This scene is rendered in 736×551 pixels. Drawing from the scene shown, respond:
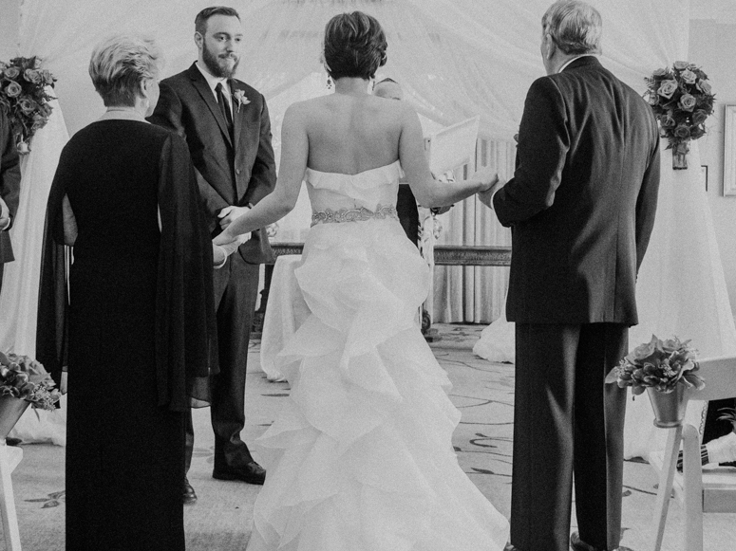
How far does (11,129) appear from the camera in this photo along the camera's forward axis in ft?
16.2

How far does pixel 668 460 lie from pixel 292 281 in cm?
460

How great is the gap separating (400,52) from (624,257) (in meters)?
3.49

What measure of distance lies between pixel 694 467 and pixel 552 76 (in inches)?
49.7

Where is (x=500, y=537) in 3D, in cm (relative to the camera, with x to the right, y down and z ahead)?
(38, 76, 322)

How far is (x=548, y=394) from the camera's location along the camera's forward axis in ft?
11.0

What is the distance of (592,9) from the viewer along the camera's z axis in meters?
3.44

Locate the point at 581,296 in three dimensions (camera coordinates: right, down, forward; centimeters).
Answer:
(64, 6, 332)

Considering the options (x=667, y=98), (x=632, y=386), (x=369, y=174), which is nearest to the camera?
(x=632, y=386)

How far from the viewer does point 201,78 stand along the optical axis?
4430 mm

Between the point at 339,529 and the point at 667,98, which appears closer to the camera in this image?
the point at 339,529

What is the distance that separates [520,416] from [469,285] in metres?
7.82

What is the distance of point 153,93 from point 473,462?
245 centimetres

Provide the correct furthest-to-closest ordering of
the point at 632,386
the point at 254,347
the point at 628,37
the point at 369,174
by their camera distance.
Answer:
the point at 254,347 → the point at 628,37 → the point at 369,174 → the point at 632,386

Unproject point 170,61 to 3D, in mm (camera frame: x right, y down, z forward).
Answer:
(-1125, -1222, 6220)

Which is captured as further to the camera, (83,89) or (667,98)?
(83,89)

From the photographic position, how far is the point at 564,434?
10.9ft

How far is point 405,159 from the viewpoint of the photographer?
3262mm

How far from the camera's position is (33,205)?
534cm

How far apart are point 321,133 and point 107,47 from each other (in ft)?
2.28

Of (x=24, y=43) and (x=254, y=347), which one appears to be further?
(x=254, y=347)

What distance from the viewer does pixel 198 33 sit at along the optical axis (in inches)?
175

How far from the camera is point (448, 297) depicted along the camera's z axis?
441 inches
